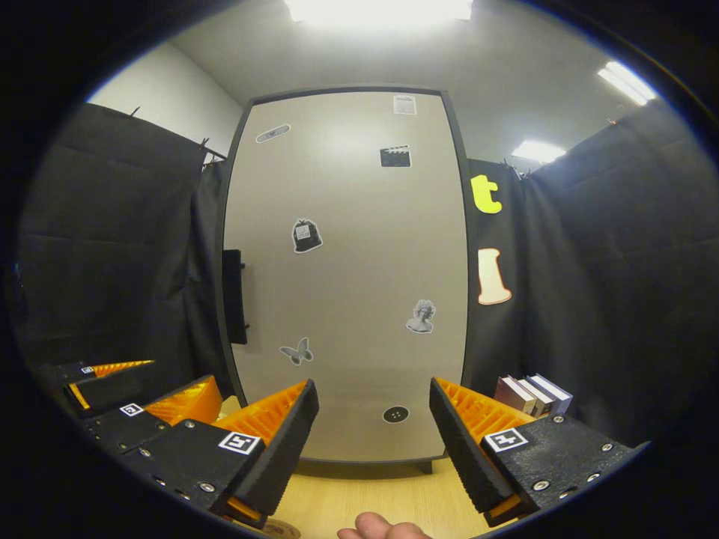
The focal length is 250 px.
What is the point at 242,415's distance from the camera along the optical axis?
8.9cm

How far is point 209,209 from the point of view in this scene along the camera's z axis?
1041 mm

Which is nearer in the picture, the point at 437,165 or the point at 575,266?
the point at 437,165

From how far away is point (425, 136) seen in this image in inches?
12.45

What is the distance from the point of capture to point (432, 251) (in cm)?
31.4

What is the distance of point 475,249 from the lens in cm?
30.5

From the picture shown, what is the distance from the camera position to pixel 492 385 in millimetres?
900

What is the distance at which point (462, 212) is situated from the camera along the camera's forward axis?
12.16 inches

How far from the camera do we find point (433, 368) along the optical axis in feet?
1.030

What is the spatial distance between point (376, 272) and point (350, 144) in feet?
0.752

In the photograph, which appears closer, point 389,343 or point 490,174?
point 389,343

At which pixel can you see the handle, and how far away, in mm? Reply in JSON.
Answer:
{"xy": [234, 296], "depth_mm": 305}

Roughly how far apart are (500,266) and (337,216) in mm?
1032

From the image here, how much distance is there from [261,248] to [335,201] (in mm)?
133

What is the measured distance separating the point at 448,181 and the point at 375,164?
0.110 m

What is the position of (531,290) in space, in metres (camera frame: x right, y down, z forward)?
(0.748, 0.098, 0.847)

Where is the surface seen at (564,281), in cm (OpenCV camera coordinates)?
(79.5, 4.5, 68.0)

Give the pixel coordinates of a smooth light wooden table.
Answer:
(378, 493)
